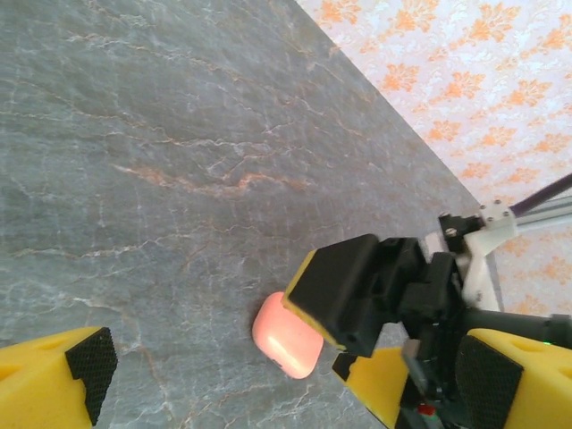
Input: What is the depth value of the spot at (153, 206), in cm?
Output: 21.8 centimetres, roughly.
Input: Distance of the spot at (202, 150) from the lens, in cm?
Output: Maybe 25.8 centimetres.
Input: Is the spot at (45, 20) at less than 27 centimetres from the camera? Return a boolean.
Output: true
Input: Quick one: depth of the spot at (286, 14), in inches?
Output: Depth: 15.7 inches.
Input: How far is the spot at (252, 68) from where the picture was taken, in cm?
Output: It's roughly 32.6 centimetres from the lens.
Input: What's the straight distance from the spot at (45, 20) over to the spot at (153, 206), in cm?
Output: That's roughly 12.3 centimetres.
